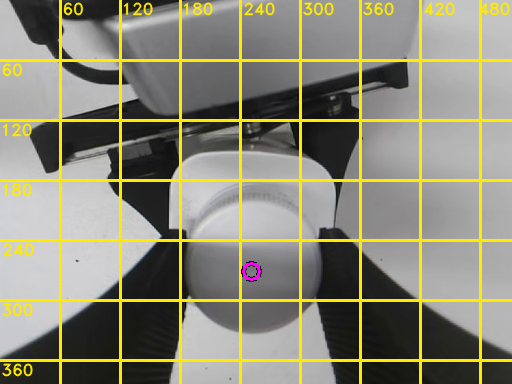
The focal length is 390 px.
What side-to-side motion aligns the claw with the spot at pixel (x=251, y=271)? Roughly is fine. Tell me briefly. 1 millimetre to the left, more or less.
